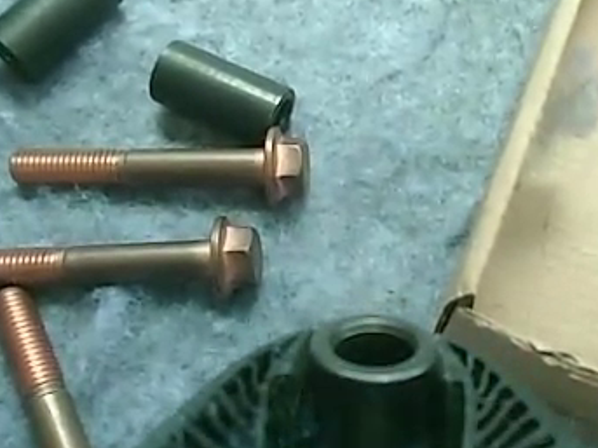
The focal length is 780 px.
The estimated distance from the black sleeve at column 368, row 443 to the point at column 166, row 140 is 5.1 inches.
The estimated distance from the point at column 227, row 13 to the point at column 68, row 115 is 2.1 inches.
The estimated distance from the point at column 365, row 307 to the point at column 218, row 27 is 3.7 inches.
